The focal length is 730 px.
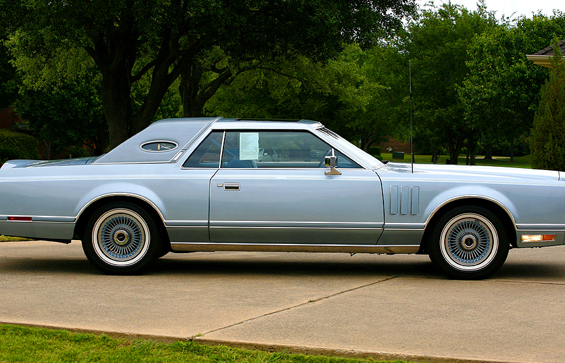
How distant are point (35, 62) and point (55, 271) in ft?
69.1

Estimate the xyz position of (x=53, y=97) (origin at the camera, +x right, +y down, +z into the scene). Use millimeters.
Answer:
(-14245, -5210, 45096)

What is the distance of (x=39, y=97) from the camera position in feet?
148

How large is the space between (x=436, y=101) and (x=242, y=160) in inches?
1536

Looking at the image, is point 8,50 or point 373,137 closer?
point 8,50

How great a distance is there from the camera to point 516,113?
3400 centimetres

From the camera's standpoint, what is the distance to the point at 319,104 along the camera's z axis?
134ft

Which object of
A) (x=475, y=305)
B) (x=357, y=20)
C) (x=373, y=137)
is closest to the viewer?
(x=475, y=305)

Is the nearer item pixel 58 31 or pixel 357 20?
pixel 58 31

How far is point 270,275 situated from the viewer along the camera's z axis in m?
7.59

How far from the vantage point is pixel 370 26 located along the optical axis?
1956cm

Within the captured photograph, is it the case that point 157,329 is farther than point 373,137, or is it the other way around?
point 373,137

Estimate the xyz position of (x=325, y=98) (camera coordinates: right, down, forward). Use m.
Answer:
(2.56, -4.93, 43.12)

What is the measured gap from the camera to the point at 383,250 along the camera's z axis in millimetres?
7323

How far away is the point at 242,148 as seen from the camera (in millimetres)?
7589

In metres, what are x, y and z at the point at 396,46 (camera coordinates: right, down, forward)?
(7.17, -8.49, 45.82)

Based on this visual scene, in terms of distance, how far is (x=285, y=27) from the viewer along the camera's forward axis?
19.0 m

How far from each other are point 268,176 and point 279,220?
18.3 inches

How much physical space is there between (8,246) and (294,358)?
710 centimetres

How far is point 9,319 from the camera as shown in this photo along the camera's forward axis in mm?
5285

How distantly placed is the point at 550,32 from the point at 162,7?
2394 centimetres

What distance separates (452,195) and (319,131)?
1524 millimetres

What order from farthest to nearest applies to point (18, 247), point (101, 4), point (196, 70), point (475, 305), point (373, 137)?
point (373, 137)
point (196, 70)
point (101, 4)
point (18, 247)
point (475, 305)
